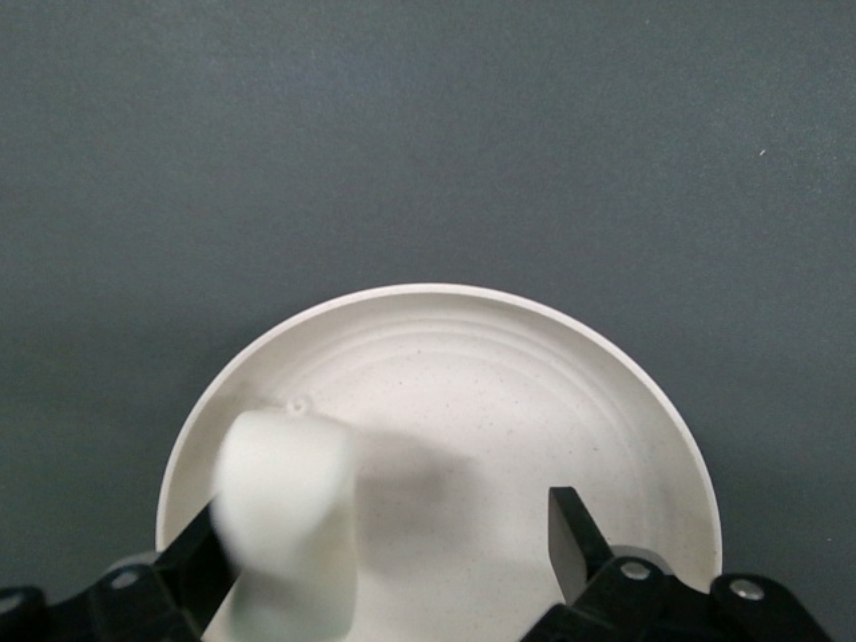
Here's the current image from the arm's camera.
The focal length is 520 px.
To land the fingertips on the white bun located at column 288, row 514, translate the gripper 28 millimeters to the left, 15 millimeters up and 27 millimeters back.
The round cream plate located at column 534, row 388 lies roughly 71 millimeters from the fingertips.
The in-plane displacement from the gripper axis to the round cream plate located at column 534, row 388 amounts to 49 millimeters to the right and 36 millimeters up.
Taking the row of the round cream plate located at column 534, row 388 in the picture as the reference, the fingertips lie below it.
